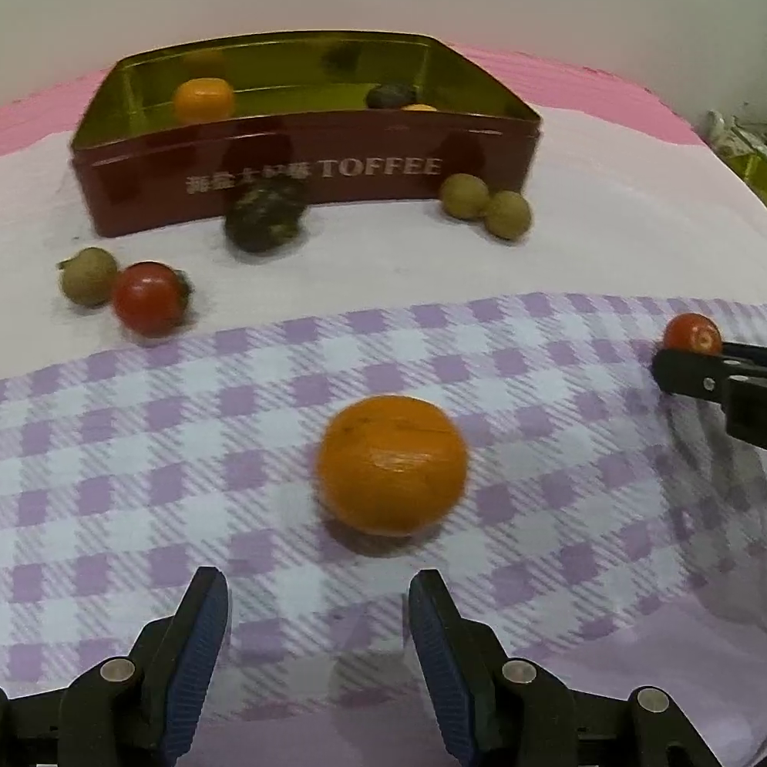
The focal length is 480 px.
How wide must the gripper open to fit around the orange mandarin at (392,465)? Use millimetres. 40 mm
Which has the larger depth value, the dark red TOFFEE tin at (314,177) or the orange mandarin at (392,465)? the dark red TOFFEE tin
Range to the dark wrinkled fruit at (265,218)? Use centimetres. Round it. 17 cm
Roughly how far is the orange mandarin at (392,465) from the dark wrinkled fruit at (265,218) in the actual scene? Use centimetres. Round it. 12 cm
